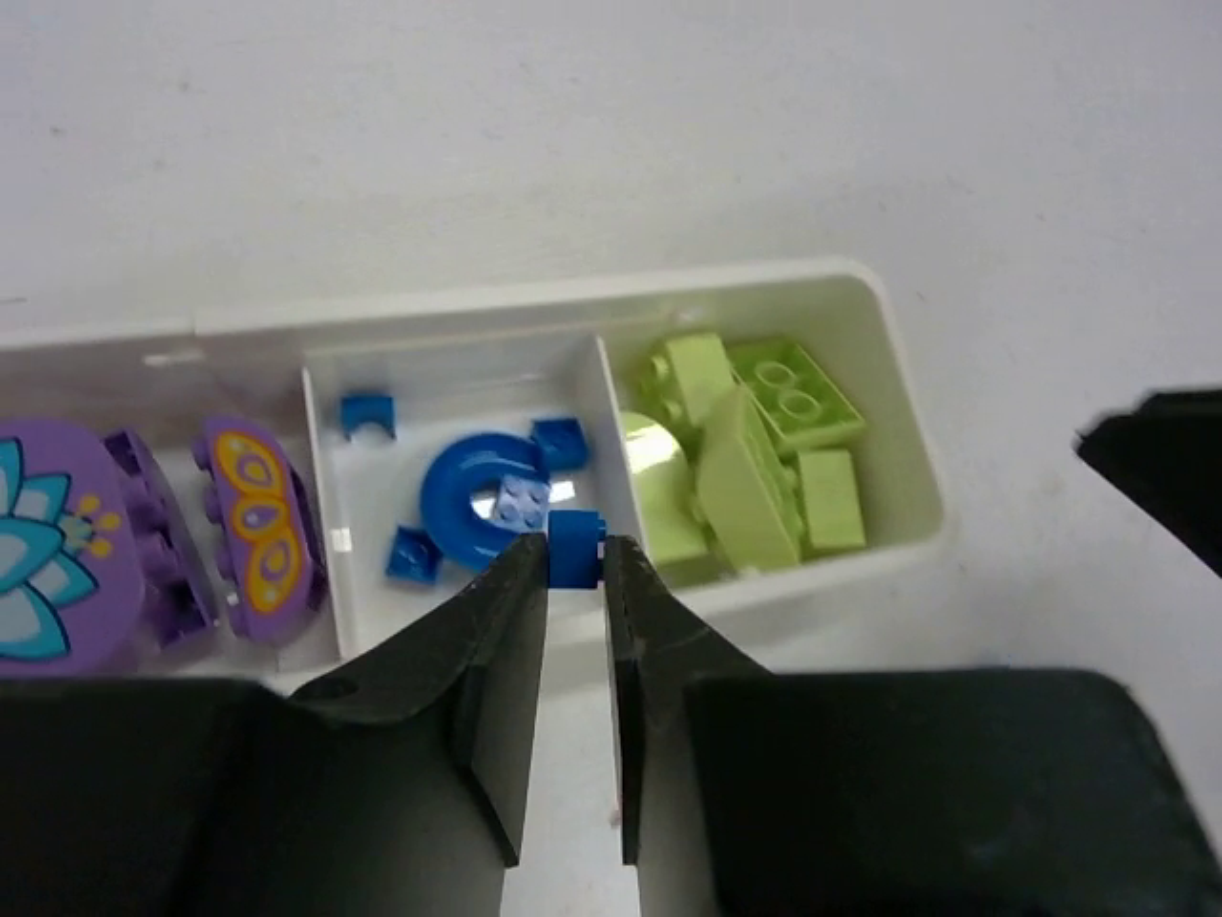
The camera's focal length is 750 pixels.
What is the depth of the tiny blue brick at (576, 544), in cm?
15.4
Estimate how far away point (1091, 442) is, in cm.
17.8
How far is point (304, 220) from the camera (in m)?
0.263
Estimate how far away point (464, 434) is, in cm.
25.1
